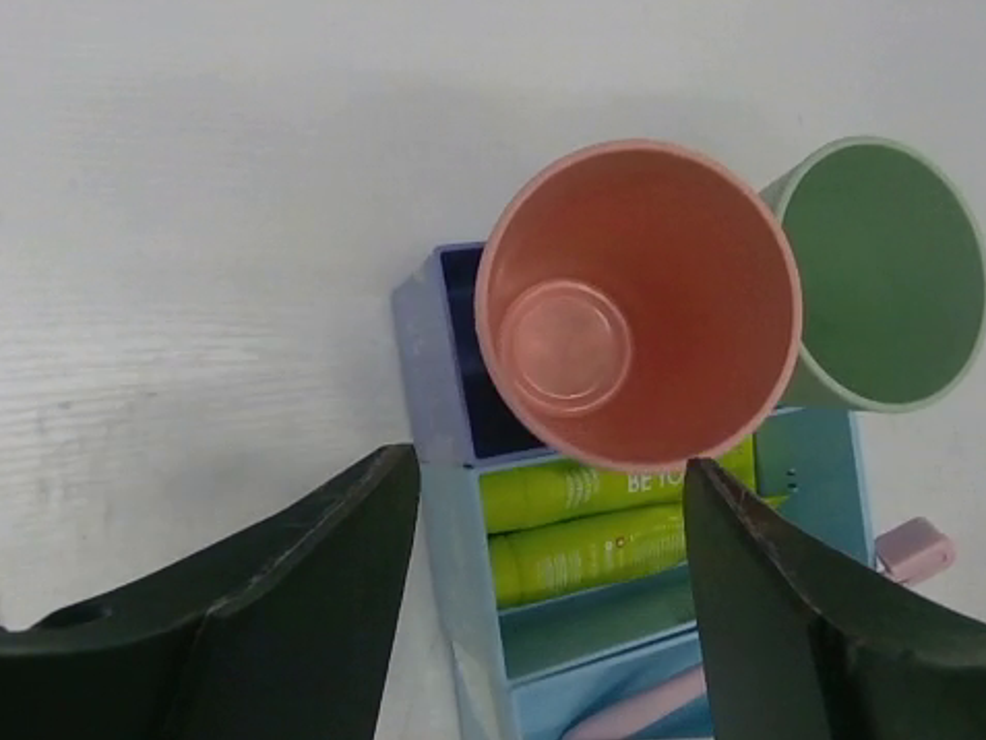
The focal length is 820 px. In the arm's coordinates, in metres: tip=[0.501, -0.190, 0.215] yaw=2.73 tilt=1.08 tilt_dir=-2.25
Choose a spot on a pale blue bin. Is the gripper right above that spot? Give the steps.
Pale blue bin: pixel (451, 575)
Where the gripper would land: (351, 478)
Error right in the image ≈ 0.033 m
Error up in the image ≈ -0.037 m
Image right, in the arm's axes = (cos(yaw), sin(yaw)) = (cos(2.73), sin(2.73)) = (-0.916, 0.400)
Image up, in the arm's axes = (-sin(yaw), cos(yaw)) = (-0.400, -0.916)
Move = error right × image right + error up × image up = 0.033 × (-0.916, 0.400) + (-0.037) × (-0.400, -0.916) = (-0.015, 0.047) m
Target = tip + move = (0.501, -0.190) + (-0.015, 0.047) = (0.486, -0.143) m
Distance to move = √((-0.015)² + 0.047²) = 0.049 m
Lined up (within 0.02 m)? 0.049 ≥ 0.02, so no
